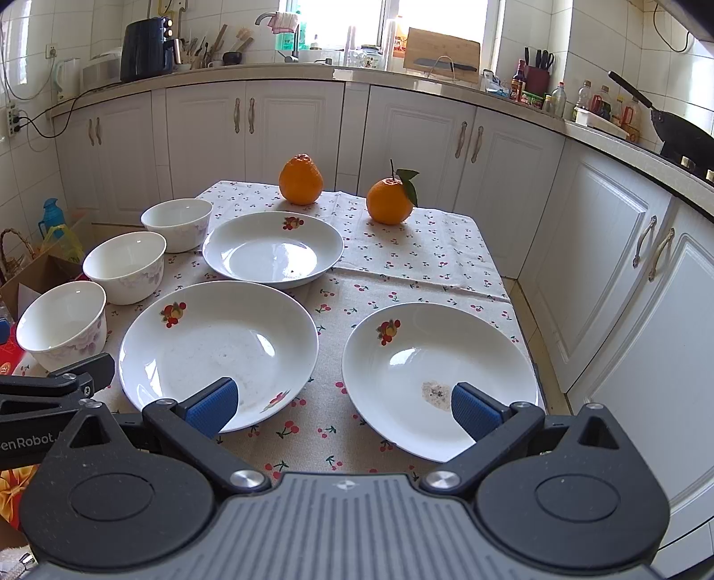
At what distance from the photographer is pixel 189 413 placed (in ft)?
0.306

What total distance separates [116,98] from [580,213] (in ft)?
6.348

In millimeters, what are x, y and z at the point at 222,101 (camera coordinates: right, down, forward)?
(-481, -794, 1042)

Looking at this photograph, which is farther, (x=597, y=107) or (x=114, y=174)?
(x=114, y=174)

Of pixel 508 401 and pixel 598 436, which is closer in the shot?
pixel 598 436

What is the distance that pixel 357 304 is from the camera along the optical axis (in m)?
0.389

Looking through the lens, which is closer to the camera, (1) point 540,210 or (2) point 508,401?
(2) point 508,401

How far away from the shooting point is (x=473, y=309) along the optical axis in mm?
406

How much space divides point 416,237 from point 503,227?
875mm

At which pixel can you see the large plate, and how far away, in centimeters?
(217, 352), 29.7 centimeters

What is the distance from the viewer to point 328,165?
118.6 cm

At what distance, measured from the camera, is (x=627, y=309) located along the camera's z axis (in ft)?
2.061

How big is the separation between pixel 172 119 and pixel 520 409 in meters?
1.511

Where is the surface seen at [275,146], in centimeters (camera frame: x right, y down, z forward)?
(-27.2, -61.6, 115.3)

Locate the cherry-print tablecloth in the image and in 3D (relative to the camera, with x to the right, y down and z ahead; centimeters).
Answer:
(429, 262), at (12.5, -6.6, 48.8)

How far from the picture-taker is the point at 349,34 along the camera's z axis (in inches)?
45.47

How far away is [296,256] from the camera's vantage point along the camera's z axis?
0.444m

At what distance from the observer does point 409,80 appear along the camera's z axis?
35.78 inches

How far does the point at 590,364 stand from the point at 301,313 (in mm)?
881
